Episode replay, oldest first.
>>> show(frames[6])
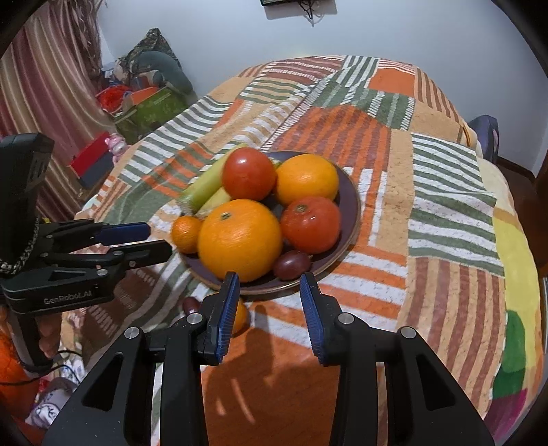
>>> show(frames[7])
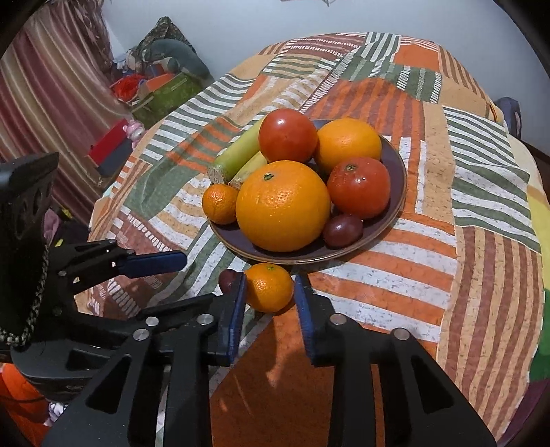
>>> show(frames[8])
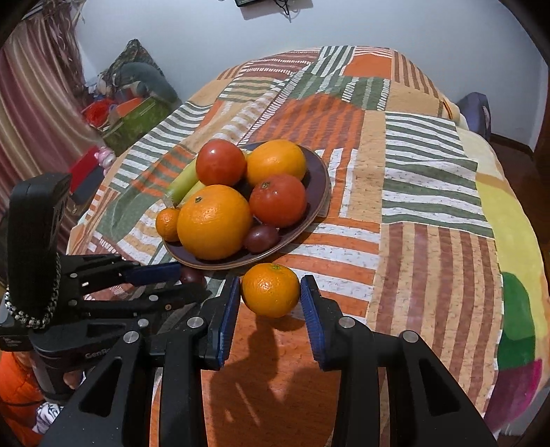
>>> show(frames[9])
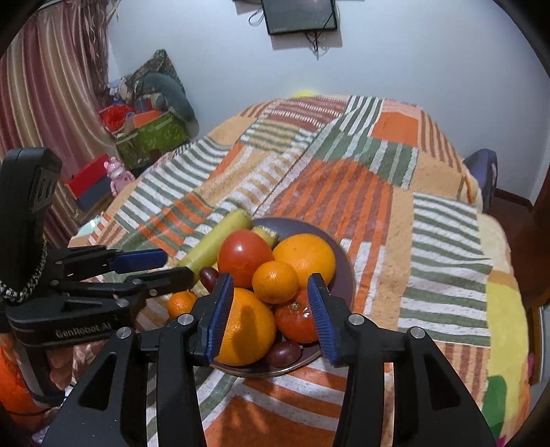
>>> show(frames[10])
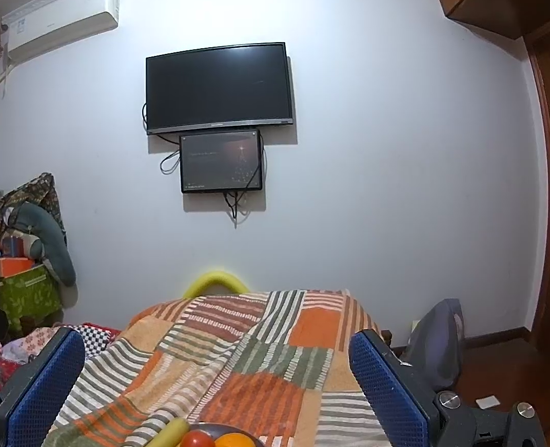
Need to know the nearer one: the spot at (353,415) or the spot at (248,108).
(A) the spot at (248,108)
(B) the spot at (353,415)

(B)

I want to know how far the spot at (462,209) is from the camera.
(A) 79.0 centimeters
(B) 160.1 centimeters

(B)

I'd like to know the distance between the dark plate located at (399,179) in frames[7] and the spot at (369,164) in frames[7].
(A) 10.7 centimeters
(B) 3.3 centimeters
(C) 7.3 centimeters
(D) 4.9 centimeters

(D)

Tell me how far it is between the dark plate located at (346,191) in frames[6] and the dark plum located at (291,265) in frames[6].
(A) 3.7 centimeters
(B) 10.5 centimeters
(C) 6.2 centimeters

(B)

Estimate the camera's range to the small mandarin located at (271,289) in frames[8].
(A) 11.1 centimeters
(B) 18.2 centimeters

(A)

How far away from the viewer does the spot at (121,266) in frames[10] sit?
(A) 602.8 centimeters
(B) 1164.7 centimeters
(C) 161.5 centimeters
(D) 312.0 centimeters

(C)

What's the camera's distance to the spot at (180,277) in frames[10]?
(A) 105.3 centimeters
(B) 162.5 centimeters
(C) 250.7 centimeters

(B)

